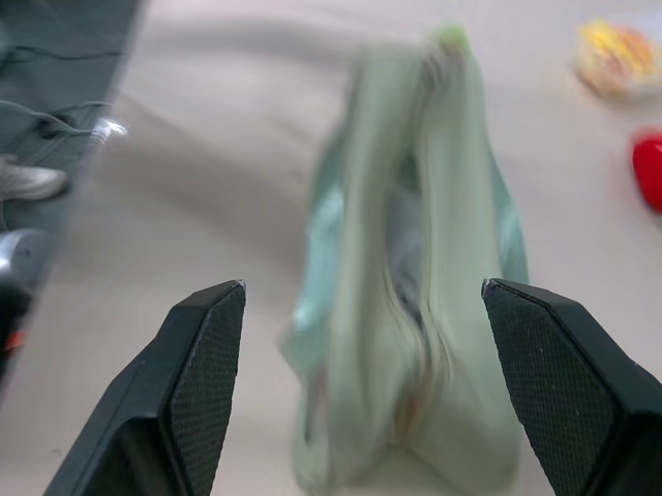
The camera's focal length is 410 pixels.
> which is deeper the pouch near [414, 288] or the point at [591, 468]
the pouch near [414, 288]
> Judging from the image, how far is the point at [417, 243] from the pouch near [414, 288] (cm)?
2.4 centimetres
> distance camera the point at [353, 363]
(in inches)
5.3 inches
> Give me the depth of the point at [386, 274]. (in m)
0.165 metres
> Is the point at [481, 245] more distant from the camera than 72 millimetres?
yes
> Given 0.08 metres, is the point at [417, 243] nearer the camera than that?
no
